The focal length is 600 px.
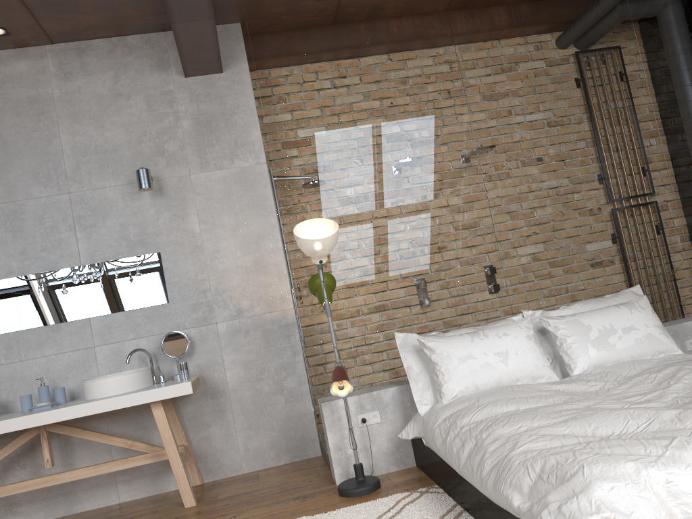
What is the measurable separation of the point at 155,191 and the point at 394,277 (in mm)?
1899

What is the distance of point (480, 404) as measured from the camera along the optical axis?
3.08 metres

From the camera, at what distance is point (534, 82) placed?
14.1ft

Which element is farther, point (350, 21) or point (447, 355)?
point (350, 21)

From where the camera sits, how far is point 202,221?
447 cm

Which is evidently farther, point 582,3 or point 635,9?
point 635,9

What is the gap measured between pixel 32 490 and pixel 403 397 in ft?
8.65

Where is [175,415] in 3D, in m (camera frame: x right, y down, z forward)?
(-1.20, 1.10, 4.22)

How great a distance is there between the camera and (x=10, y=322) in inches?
165

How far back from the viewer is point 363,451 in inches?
143

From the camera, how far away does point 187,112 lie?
4.54m

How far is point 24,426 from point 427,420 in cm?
242

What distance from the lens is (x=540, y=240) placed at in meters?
4.17

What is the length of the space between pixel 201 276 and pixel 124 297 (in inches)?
22.1

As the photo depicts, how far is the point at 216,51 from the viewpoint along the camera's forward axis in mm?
4321

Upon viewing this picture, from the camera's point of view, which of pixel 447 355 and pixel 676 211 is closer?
pixel 447 355

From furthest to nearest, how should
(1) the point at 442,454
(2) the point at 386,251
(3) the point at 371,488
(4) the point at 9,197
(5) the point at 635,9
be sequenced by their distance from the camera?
(5) the point at 635,9 → (4) the point at 9,197 → (2) the point at 386,251 → (3) the point at 371,488 → (1) the point at 442,454

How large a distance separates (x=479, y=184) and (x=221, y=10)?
229cm

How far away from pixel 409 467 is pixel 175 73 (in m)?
3.29

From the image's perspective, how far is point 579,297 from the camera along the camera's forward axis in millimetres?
4167

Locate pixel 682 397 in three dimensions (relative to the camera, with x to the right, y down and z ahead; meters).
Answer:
(1.45, 0.59, 2.58)

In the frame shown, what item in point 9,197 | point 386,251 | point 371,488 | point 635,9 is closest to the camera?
point 371,488

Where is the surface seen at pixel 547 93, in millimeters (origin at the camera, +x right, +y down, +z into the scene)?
(1445, -1189, 4294)
